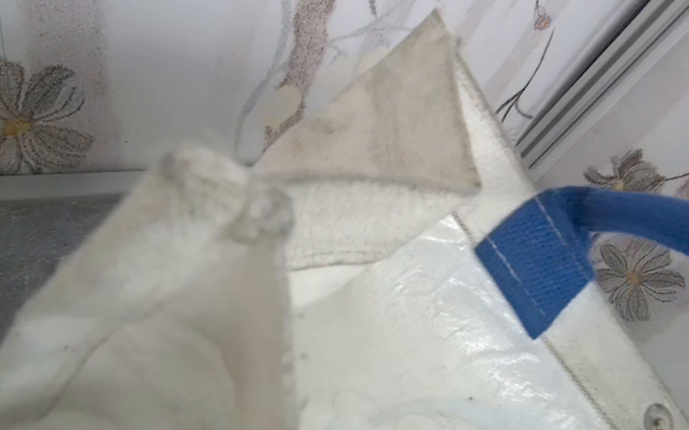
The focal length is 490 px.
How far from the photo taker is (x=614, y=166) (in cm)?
60.6

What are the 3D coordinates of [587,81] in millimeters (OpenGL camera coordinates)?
(303, 153, -615)

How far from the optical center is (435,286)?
168mm

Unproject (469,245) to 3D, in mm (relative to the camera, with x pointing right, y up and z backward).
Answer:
(41, -10, -159)

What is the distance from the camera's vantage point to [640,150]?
0.577m

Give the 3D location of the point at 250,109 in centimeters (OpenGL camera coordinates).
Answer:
(-8.2, 8.7, -45.4)

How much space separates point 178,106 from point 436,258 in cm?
31.7

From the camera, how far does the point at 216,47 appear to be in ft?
1.301

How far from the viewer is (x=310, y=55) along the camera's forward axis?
44.1 cm

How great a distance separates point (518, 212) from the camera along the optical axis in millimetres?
156

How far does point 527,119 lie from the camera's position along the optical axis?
669mm

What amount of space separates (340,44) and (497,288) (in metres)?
0.331

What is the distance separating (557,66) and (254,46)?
0.384 metres

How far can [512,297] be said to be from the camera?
162 mm

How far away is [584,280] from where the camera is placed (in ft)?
0.516

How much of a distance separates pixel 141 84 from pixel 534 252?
332 mm
